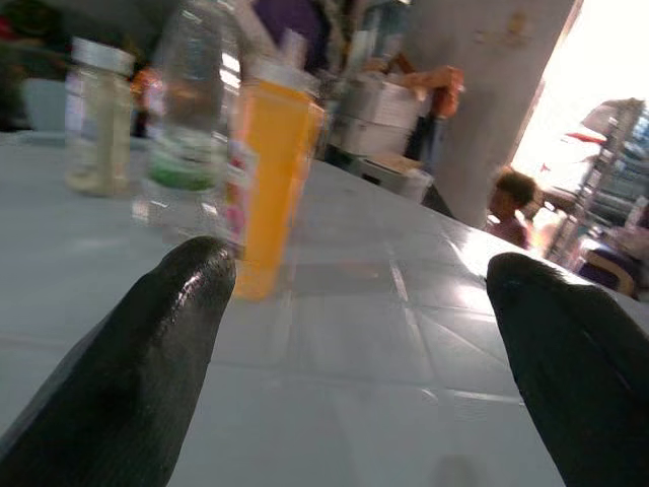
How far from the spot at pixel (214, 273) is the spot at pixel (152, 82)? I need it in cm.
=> 29.0
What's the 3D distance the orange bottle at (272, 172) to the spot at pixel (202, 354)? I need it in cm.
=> 20.0
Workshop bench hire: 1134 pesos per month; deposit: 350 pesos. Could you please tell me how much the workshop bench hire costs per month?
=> The workshop bench hire costs 1134 pesos per month.
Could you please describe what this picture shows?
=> Two dark gripper fingers reach over a pale, shiny tiled surface holding several bottles, with a cluttered room and a bright opening in the background.
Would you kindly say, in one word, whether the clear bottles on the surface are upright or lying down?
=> Upright
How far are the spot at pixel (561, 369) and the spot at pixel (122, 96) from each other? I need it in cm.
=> 41.2
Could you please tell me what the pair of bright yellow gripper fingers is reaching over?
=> The fingers are black, over a pale tiled surface.
